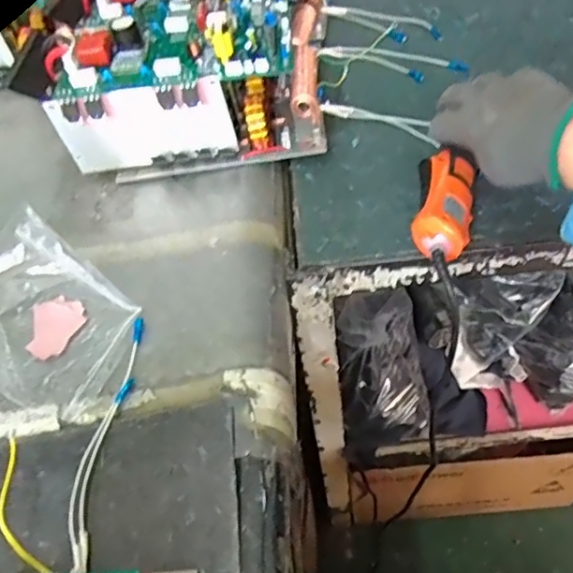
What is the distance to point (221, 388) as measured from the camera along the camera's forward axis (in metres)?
0.411

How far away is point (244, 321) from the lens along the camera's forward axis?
456mm

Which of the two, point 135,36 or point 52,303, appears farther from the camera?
point 135,36

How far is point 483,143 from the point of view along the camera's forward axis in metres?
0.432

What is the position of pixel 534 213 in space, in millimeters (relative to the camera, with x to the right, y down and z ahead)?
(237, -68, 512)

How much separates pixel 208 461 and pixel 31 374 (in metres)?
0.187

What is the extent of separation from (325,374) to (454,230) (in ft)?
0.773

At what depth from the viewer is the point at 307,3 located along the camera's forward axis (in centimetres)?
74.6

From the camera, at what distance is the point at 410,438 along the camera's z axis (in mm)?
779

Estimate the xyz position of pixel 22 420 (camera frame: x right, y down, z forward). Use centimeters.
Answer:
(-20.5, 10.7, 43.5)

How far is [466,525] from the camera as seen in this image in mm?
995

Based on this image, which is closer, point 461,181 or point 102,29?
point 461,181

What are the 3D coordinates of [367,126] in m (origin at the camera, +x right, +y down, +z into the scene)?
(0.094, -0.179, 0.635)

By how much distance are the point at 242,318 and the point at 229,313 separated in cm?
1.3

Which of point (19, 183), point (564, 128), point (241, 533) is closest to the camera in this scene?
point (241, 533)

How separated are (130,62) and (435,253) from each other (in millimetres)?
357

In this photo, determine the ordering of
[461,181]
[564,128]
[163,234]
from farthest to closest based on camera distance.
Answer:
[163,234]
[461,181]
[564,128]

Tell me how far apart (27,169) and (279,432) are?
46.7cm

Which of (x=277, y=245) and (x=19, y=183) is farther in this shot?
(x=19, y=183)

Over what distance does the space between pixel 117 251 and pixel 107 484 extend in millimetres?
238

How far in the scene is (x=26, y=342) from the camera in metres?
0.490

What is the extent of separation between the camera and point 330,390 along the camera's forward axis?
642mm

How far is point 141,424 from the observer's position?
0.407 m
